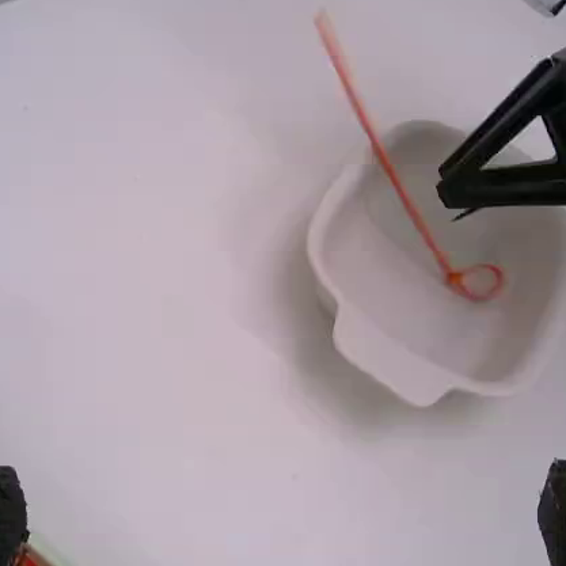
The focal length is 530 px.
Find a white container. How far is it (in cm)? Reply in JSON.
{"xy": [428, 342], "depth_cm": 30.7}
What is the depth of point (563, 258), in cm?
33.3
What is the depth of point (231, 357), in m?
0.265
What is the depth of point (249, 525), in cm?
22.4
